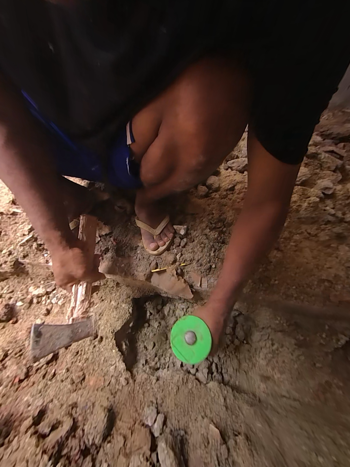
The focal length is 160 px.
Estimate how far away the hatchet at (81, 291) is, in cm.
35.0
